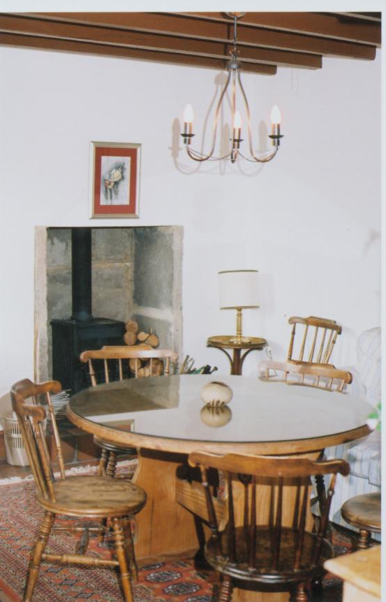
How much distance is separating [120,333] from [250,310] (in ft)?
3.75

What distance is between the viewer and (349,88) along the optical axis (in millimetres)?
5555

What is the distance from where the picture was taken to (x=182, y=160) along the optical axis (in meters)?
6.23

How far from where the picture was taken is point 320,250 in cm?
591

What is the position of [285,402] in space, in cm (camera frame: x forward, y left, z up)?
(364, -43, -47)

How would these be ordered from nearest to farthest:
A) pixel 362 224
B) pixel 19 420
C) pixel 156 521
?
pixel 19 420 → pixel 156 521 → pixel 362 224

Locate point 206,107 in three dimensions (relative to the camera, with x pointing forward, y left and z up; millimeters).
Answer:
(6309, -112, 1549)

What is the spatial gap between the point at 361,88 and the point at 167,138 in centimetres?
153

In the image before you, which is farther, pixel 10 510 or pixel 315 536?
pixel 10 510

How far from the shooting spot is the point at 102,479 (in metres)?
3.49

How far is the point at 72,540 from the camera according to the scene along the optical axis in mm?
4078

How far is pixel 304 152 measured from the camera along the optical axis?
6.02m

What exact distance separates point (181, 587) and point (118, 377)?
3.07 metres

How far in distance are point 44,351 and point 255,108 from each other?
8.76 ft

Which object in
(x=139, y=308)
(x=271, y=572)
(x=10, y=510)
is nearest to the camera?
(x=271, y=572)

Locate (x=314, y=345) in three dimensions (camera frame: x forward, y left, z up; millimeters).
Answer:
(5641, -870, -320)

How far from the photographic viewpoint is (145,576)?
3662 mm

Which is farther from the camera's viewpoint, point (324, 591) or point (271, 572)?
point (324, 591)

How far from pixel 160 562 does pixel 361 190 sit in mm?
2965

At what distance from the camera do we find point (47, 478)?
3.15m

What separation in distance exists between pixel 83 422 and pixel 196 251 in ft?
10.8

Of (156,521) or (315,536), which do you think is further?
(156,521)

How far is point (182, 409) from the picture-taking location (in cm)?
346
